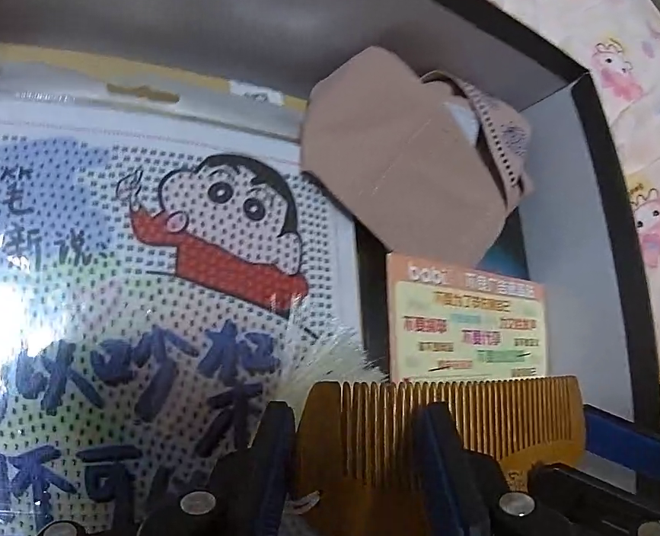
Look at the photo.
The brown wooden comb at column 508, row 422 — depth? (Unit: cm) 13.3 centimetres
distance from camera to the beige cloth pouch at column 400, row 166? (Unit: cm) 18.4 centimetres
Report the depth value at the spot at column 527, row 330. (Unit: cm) 21.5 centimetres
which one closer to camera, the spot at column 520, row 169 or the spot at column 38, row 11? the spot at column 38, row 11
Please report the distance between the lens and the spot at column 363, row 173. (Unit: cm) 17.6 centimetres
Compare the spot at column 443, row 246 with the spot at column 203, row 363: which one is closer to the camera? the spot at column 203, row 363
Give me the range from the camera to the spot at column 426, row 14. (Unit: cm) 17.1 centimetres
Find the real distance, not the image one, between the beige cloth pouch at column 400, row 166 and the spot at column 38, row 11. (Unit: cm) 16.2 centimetres
